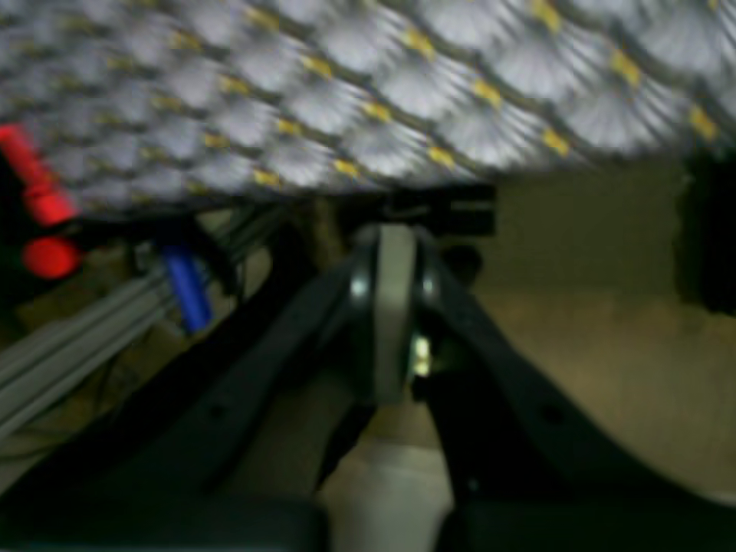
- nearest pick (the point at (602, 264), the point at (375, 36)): point at (375, 36)
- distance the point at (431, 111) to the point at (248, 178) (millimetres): 88
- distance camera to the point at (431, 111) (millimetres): 147
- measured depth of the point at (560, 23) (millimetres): 122
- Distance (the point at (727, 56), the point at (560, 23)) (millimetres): 46
